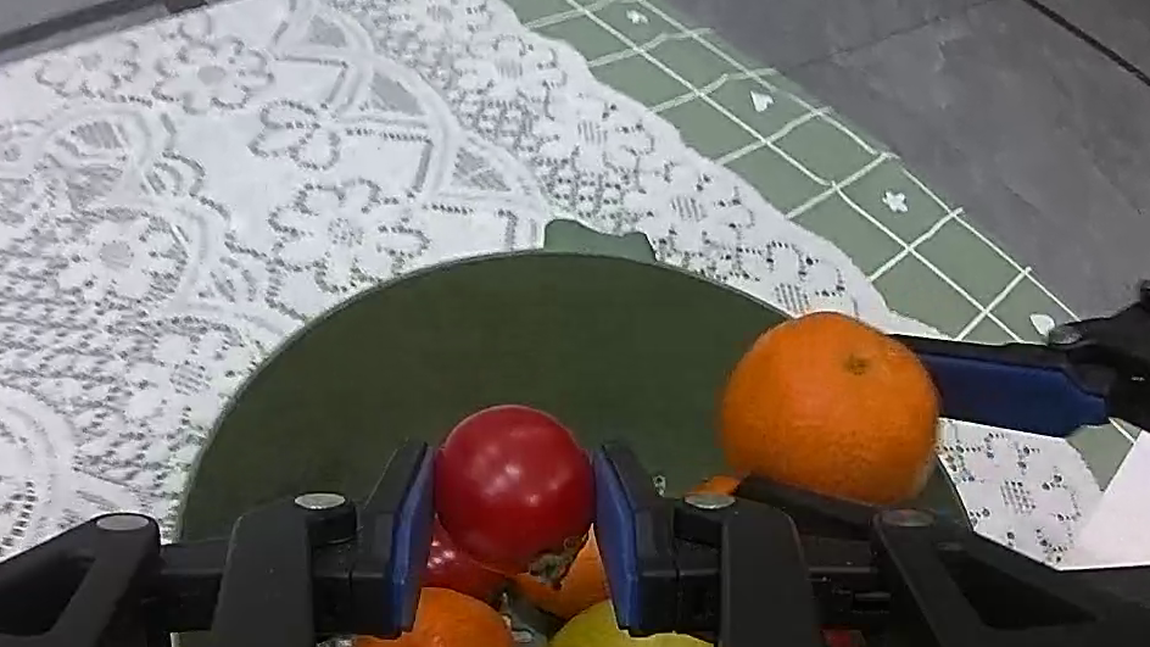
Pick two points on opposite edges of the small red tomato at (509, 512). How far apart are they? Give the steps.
Actual size ≈ 2.8 cm
Edge pixels: (497, 570), (531, 408)
Size in pixels = sqrt((531 - 497)^2 + (570 - 408)^2) = 166 px
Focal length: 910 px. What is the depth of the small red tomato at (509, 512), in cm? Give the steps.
Depth = focal length * actual size / size in pixels = 910 * 2.8 / 166 = 15.3 cm
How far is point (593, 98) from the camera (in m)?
0.48
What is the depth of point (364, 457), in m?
0.26
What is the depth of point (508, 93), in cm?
47.3
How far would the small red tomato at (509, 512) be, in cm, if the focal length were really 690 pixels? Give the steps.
Depth = focal length * actual size / size in pixels = 690 * 2.8 / 166 = 11.6 cm
